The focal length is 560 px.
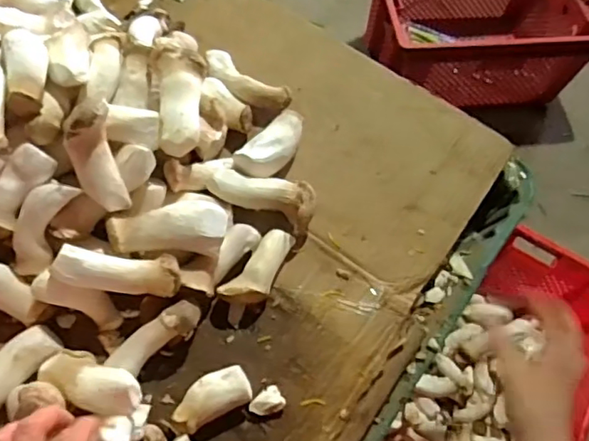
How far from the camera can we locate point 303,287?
1.905 feet

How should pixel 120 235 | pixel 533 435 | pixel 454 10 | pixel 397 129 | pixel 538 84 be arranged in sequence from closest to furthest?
pixel 533 435
pixel 120 235
pixel 397 129
pixel 538 84
pixel 454 10

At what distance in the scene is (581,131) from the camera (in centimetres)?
170.6

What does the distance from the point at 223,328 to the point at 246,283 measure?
5.3 centimetres

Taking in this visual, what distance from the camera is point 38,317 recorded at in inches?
20.97

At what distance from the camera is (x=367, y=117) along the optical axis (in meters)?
0.660

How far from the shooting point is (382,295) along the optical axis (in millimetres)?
581

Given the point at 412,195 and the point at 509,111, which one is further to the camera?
the point at 509,111

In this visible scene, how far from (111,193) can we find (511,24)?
165.1cm

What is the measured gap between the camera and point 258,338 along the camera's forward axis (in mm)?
555

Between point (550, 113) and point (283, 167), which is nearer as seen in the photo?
point (283, 167)

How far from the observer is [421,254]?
1.981ft

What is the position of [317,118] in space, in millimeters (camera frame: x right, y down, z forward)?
(28, -124, 673)

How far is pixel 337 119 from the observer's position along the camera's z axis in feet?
2.187

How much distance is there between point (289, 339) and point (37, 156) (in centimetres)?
29.2

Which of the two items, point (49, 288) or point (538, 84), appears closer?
point (49, 288)

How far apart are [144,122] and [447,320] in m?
0.371

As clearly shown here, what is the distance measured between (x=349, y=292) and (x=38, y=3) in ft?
1.549

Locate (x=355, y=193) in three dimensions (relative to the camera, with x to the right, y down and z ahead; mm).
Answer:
(69, -32, 641)

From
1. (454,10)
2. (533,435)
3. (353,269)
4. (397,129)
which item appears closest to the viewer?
(533,435)

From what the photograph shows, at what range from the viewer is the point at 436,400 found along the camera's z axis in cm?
123.6

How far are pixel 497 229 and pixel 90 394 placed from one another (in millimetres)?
458

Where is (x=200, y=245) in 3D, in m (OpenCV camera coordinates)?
(-0.090, 0.023, 0.536)
